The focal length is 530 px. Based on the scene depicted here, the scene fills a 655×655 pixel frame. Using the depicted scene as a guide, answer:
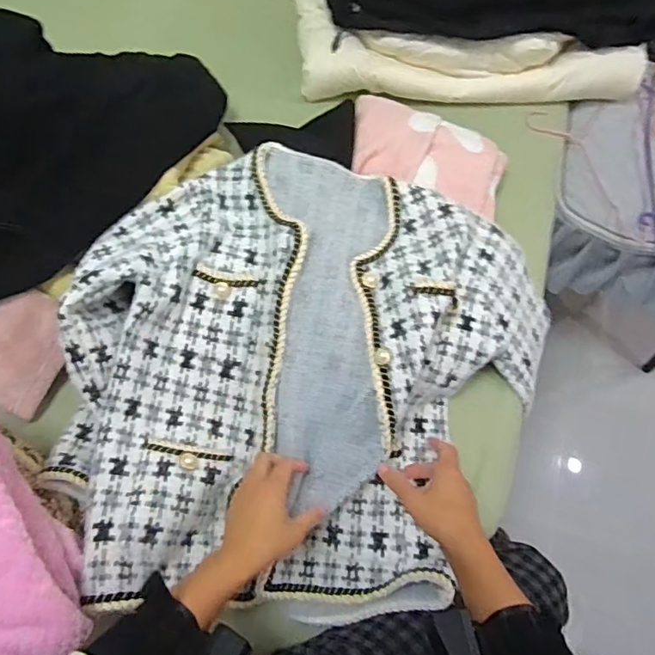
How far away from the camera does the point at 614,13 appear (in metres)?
0.872

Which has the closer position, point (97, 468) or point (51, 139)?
point (97, 468)

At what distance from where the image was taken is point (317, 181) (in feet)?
2.346

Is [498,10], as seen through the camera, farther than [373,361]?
Yes

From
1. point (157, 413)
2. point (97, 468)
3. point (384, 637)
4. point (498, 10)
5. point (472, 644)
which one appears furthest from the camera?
point (498, 10)

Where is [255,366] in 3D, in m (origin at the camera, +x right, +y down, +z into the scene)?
(-0.090, 0.050, 0.653)

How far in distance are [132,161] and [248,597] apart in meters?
0.629

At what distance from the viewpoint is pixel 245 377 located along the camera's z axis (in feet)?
2.149

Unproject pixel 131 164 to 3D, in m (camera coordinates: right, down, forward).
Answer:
(-0.294, -0.242, 0.793)

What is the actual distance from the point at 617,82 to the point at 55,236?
3.036 feet

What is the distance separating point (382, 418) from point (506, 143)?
0.575 m

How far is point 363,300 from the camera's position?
25.69 inches

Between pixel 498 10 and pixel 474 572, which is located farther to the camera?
pixel 498 10

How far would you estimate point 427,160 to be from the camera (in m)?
0.767

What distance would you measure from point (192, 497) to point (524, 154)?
0.756 meters

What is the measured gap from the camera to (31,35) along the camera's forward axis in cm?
65.5

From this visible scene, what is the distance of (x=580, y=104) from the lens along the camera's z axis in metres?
0.963

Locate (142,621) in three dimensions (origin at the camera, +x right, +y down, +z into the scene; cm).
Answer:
(-15.2, 24.1, 40.9)

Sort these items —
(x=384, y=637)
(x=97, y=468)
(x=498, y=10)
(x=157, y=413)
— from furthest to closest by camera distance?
(x=498, y=10)
(x=157, y=413)
(x=97, y=468)
(x=384, y=637)

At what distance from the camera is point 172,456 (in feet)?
1.935

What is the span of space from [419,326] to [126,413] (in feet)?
1.167

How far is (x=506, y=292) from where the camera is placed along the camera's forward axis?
2.287 feet

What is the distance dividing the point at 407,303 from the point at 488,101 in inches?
19.15
